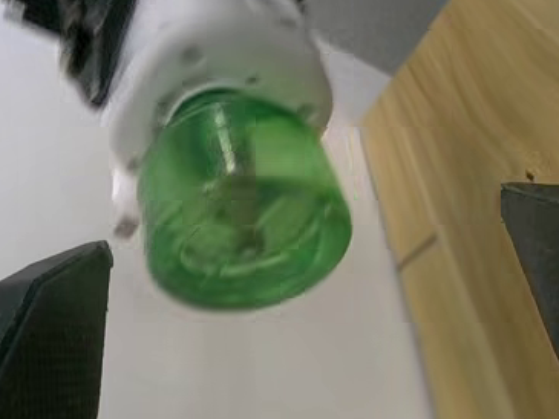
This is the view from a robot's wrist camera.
- further back: the surface at [501, 165] or the surface at [460, 109]: The surface at [460, 109].
- further back: the surface at [414, 213] or the surface at [129, 64]: The surface at [414, 213].
- lens-to-surface at [279, 25] distance: 14 cm.
- the surface at [279, 25] to the surface at [501, 165] dist: 34 cm.
